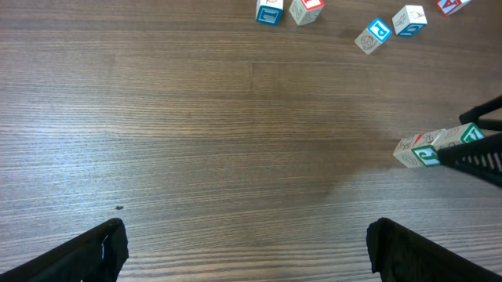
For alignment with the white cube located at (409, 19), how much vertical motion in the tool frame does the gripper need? up by 70 millimeters
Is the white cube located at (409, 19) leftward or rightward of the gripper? right
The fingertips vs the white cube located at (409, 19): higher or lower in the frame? lower
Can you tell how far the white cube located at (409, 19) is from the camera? 363 millimeters
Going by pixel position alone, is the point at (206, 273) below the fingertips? yes
